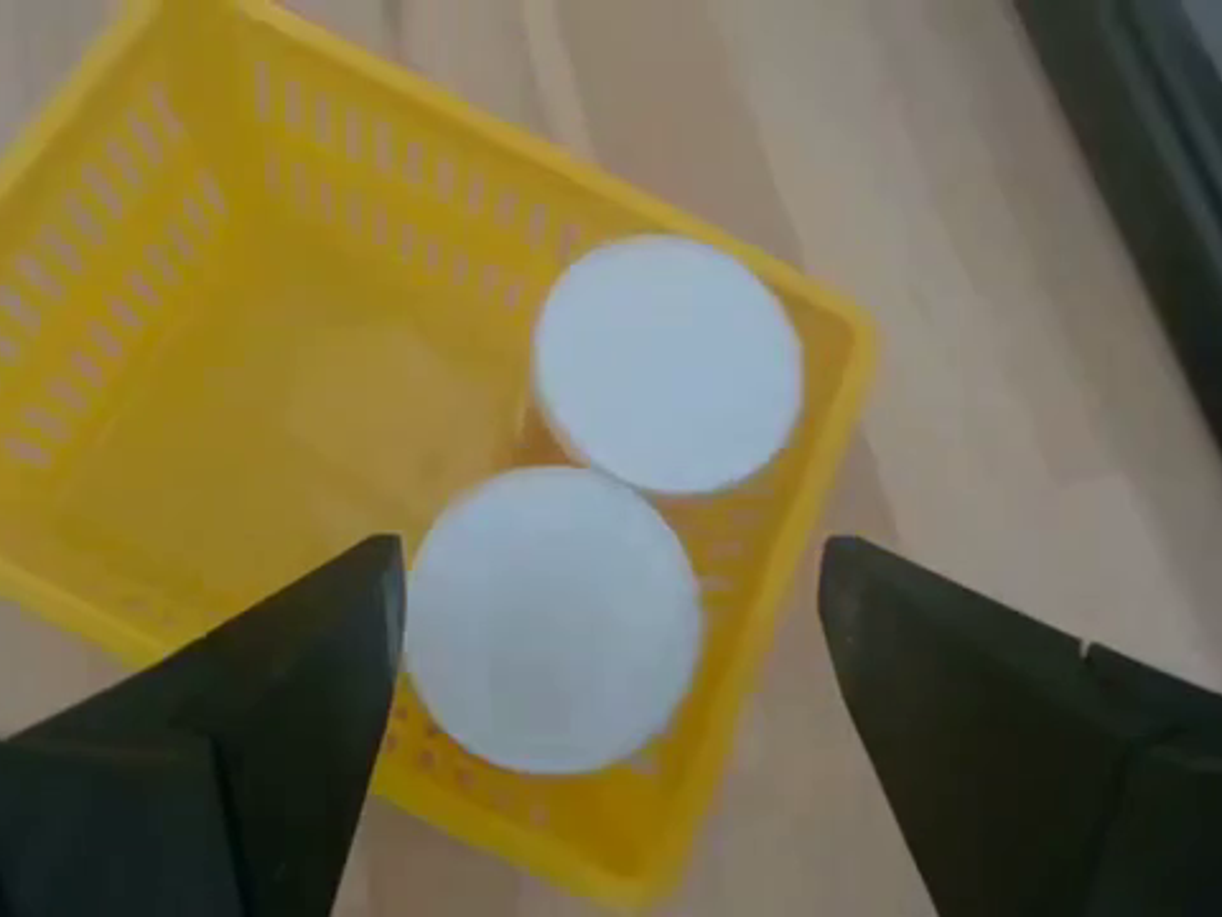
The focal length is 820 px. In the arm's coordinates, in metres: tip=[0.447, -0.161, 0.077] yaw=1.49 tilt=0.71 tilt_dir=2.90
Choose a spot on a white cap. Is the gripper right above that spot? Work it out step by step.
White cap: pixel (556, 589)
Spot straight below the gripper: (590, 606)
Error right in the picture ≈ -0.005 m
Error up in the picture ≈ 0.003 m
Picture right, in the arm's axes = (cos(yaw), sin(yaw)) = (cos(1.49), sin(1.49)) = (0.081, 0.997)
Picture up, in the arm's axes = (-sin(yaw), cos(yaw)) = (-0.997, 0.081)
Move = error right × picture right + error up × picture up = -0.005 × (0.081, 0.997) + 0.003 × (-0.997, 0.081) = (-0.003, -0.005) m
Goal = tip + move = (0.447, -0.161) + (-0.003, -0.005) = (0.444, -0.166) m
Length of the move = √((-0.003)² + (-0.005)²) = 0.006 m
Lined up (within 0.02 m)? 0.006 < 0.02, so yes
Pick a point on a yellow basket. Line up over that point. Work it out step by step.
Yellow basket: pixel (176, 383)
Spot straight below the gripper: (590, 606)
Error right in the picture ≈ -0.081 m
Error up in the picture ≈ 0.059 m
Picture right, in the arm's axes = (cos(yaw), sin(yaw)) = (cos(1.49), sin(1.49)) = (0.081, 0.997)
Picture up, in the arm's axes = (-sin(yaw), cos(yaw)) = (-0.997, 0.081)
Move = error right × picture right + error up × picture up = -0.081 × (0.081, 0.997) + 0.059 × (-0.997, 0.081) = (-0.065, -0.076) m
Goal = tip + move = (0.447, -0.161) + (-0.065, -0.076) = (0.382, -0.237) m
Length of the move = √((-0.065)² + (-0.076)²) = 0.100 m
Lined up already (within 0.02 m)? 0.100 ≥ 0.02, so no
